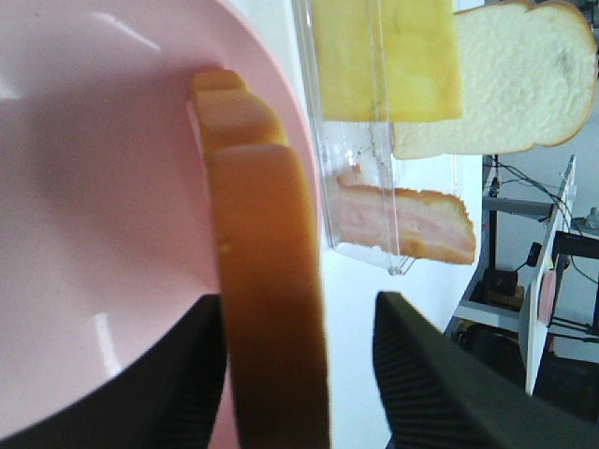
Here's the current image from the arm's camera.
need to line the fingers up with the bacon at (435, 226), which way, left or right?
right
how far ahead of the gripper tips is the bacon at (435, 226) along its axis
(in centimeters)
about 13.0 centimeters
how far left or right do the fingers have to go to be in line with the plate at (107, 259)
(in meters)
left 0.069 meters
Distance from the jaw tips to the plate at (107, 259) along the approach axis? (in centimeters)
about 5.1 centimeters
